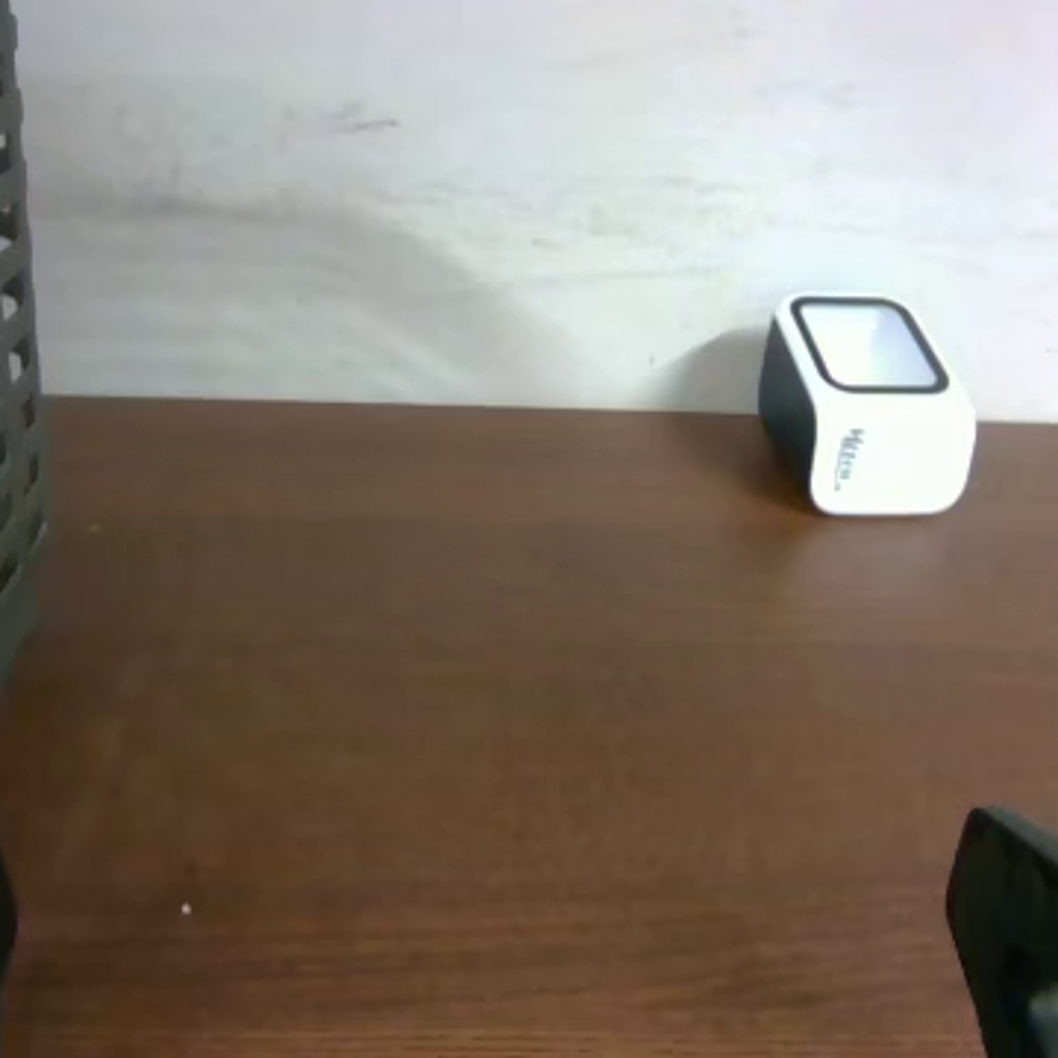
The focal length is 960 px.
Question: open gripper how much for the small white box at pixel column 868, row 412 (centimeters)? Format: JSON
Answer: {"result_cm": 11.8}

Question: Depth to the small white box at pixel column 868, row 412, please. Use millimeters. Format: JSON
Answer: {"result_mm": 497}

